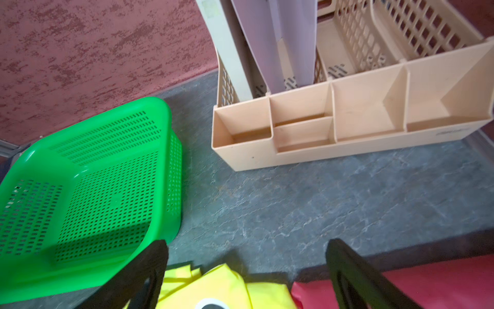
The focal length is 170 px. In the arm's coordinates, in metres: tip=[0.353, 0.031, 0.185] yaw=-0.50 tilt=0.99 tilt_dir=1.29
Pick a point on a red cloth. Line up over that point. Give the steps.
Red cloth: pixel (445, 280)
Where the gripper would land: (284, 252)
Gap right in the image ≈ 0.150 m
Gap up in the image ≈ -0.020 m
Image right, in the arm's axes = (cos(yaw), sin(yaw)) = (cos(-0.50), sin(-0.50)) = (0.878, -0.479)
Image up, in the arm's axes = (-sin(yaw), cos(yaw)) = (0.479, 0.878)
Move = gap right * image right + gap up * image up = 0.150 * (0.878, -0.479) + (-0.020) * (0.479, 0.878) = (0.122, -0.089) m
Goal = tip + move = (0.353, 0.031) + (0.122, -0.089) = (0.475, -0.058) m
Distance to move = sqrt(0.122^2 + (-0.089)^2) = 0.151 m
Lined up before moving (within 0.02 m)? 0.151 >= 0.02, so no
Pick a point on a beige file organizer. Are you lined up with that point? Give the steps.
Beige file organizer: pixel (386, 100)
Where the gripper would land: (284, 252)
Gap right in the image ≈ 0.161 m
Gap up in the image ≈ 0.174 m
Image right, in the arm's axes = (cos(yaw), sin(yaw)) = (cos(-0.50), sin(-0.50)) = (0.878, -0.479)
Image up, in the arm's axes = (-sin(yaw), cos(yaw)) = (0.479, 0.878)
Move = gap right * image right + gap up * image up = 0.161 * (0.878, -0.479) + 0.174 * (0.479, 0.878) = (0.225, 0.076) m
Goal = tip + move = (0.353, 0.031) + (0.225, 0.076) = (0.578, 0.107) m
Distance to move = sqrt(0.225^2 + 0.076^2) = 0.237 m
Lined up (within 0.02 m)? 0.237 >= 0.02, so no
